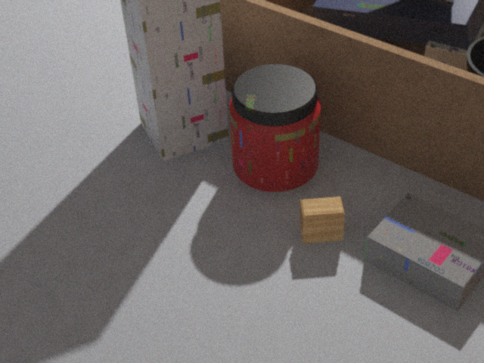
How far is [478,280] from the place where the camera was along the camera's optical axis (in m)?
0.606

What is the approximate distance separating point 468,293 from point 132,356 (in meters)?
0.268

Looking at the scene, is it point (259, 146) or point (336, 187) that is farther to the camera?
point (336, 187)

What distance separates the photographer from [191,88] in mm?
696

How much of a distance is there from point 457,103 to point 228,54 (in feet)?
0.832

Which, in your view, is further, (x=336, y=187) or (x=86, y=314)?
(x=336, y=187)

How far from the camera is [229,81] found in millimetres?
807

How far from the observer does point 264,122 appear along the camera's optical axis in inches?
25.29

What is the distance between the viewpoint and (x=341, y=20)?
2.815 feet

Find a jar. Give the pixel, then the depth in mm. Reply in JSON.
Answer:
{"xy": [274, 128], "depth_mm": 646}

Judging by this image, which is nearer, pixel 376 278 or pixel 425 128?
pixel 376 278

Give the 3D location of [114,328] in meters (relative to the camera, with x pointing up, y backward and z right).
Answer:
(-0.116, -0.595, -0.101)

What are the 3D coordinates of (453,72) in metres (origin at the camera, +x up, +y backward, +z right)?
(0.090, -0.624, 0.175)

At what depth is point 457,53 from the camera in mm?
793

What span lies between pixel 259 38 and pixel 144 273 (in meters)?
0.262

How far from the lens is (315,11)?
86.8 cm

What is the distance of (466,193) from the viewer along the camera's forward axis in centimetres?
68.9

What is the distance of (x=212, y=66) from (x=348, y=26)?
0.236 m
